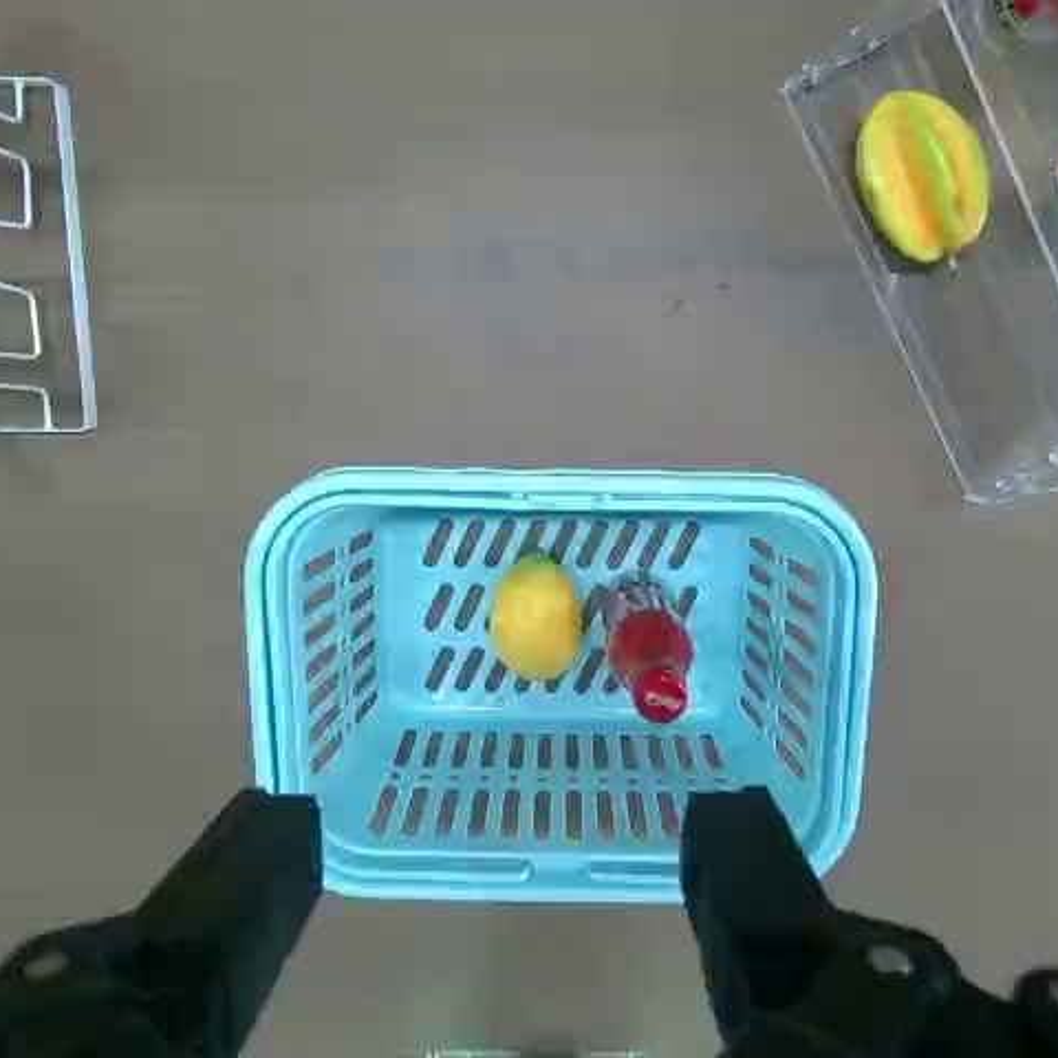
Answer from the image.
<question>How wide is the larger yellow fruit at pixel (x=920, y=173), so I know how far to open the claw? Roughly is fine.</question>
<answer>8 centimetres</answer>
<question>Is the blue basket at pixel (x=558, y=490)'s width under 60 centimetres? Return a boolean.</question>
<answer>true</answer>
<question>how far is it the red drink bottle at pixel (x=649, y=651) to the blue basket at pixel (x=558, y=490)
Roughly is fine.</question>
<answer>11 centimetres</answer>
